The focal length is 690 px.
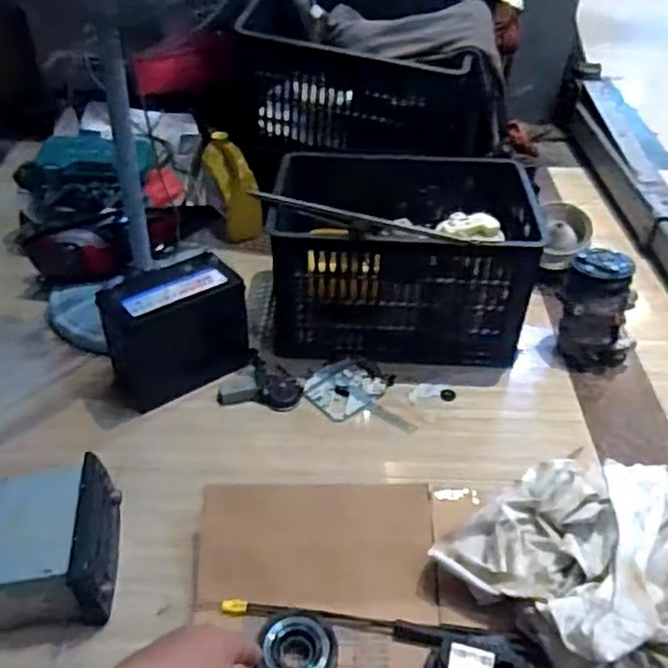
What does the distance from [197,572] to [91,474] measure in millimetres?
209

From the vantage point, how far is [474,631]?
90.7 centimetres

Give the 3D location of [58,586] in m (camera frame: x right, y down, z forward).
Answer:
(-0.352, 0.322, 0.885)

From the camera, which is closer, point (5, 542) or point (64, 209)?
point (5, 542)

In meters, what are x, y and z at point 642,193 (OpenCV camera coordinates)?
(0.780, -0.354, 1.749)

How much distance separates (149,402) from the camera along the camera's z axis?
125.7cm

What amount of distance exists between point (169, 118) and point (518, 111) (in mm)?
1113

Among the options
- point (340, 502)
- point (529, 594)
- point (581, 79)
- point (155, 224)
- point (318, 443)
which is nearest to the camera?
point (529, 594)

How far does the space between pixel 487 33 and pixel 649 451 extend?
3.072ft

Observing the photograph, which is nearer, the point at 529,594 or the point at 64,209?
the point at 529,594

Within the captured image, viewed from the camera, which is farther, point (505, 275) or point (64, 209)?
point (64, 209)

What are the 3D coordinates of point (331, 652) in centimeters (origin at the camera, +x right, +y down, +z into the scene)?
(-0.3, 40.3, 87.7)

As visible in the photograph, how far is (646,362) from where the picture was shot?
139.3cm

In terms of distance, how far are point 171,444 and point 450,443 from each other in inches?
19.13

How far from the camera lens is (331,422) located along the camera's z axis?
4.094 ft

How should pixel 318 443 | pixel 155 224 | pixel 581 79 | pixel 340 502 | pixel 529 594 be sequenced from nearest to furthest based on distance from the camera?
pixel 529 594, pixel 340 502, pixel 318 443, pixel 155 224, pixel 581 79

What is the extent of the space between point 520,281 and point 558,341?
0.268m

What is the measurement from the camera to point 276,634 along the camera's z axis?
0.875 m

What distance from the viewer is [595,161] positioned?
2007mm

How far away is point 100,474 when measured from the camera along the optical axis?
3.372 ft

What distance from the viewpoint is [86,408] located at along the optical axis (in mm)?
1237

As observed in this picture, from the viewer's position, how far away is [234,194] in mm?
1726

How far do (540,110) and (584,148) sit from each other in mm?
275
